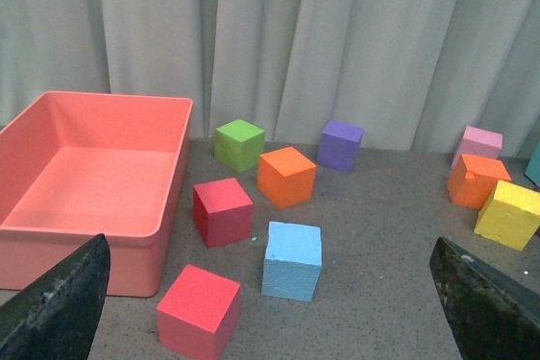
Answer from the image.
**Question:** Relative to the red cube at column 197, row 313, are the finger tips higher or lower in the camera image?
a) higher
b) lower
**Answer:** a

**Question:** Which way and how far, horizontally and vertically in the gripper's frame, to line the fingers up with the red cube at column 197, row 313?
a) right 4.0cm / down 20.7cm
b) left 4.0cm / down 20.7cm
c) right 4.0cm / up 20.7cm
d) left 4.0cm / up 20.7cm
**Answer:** b

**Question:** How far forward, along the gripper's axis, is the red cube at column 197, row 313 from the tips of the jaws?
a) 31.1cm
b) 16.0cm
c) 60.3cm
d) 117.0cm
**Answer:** b

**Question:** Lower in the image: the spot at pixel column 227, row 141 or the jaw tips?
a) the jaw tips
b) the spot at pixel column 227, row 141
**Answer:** a

